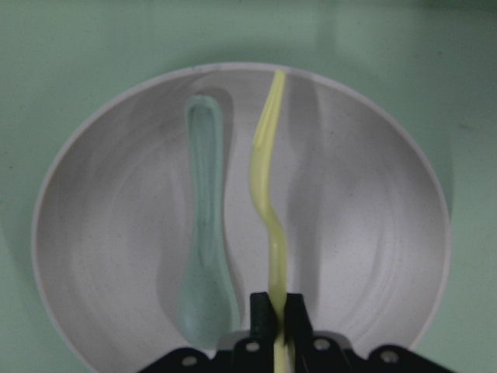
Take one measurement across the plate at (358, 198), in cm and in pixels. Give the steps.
Actual size ≈ 18.7 cm
Edge pixels: (33, 228), (443, 198)
Size in pixels = √((443 - 33)² + (228 - 198)²) = 411 px
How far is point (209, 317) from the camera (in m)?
0.21
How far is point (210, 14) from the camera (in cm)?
15.8
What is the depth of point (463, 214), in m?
0.19
